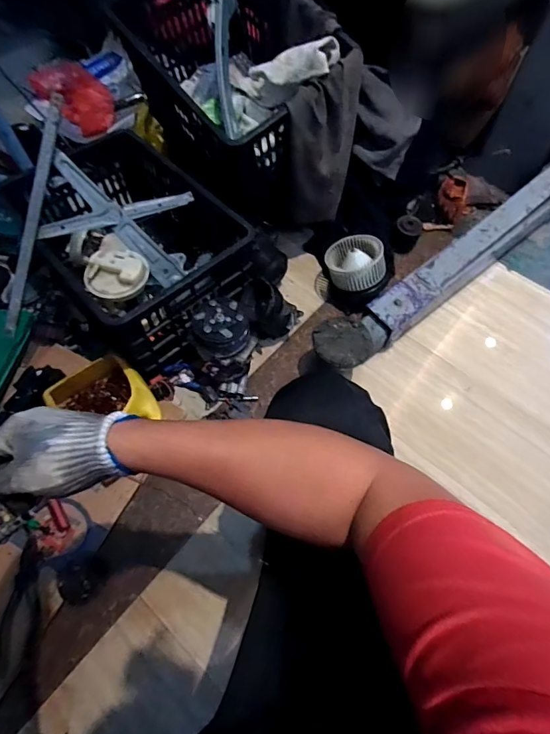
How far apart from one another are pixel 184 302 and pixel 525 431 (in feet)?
2.663

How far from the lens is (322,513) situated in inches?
12.82

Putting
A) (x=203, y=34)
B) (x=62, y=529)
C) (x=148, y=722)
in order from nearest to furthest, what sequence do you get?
(x=148, y=722), (x=62, y=529), (x=203, y=34)

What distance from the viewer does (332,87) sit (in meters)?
0.777

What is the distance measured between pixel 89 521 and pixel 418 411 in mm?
731

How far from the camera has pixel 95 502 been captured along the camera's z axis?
83.4 centimetres

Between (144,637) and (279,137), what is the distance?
97.8cm

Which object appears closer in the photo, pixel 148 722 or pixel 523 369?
pixel 148 722

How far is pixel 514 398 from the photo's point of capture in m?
1.016

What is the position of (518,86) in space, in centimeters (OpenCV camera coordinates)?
(67.9, -78.1, 107.1)

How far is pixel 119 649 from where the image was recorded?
748 mm

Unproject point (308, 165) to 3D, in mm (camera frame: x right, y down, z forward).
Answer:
(74, -443, 874)

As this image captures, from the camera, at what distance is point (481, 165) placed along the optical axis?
1265 mm

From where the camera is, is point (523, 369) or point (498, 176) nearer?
point (523, 369)

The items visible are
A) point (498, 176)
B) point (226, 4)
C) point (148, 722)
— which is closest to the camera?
point (148, 722)

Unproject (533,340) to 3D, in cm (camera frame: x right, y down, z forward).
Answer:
(69.0, -7.3, 107.7)

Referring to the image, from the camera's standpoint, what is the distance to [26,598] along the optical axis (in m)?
0.764

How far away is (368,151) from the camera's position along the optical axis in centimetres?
101.1

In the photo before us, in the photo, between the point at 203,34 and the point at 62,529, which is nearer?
the point at 62,529

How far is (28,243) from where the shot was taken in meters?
0.819

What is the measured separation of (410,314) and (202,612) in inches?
28.72

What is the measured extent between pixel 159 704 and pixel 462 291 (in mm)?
1104

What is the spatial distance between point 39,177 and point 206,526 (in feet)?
2.401
